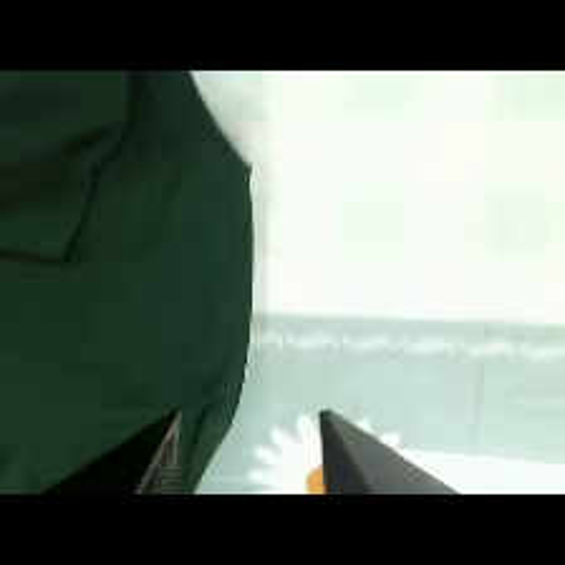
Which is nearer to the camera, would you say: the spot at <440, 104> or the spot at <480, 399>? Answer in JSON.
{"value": "spot at <440, 104>"}
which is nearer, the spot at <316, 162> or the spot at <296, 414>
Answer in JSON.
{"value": "spot at <316, 162>"}
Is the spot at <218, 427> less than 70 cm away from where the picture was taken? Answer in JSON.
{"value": true}
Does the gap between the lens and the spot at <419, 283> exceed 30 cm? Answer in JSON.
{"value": true}
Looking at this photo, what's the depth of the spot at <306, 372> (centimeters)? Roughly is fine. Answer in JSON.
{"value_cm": 39}
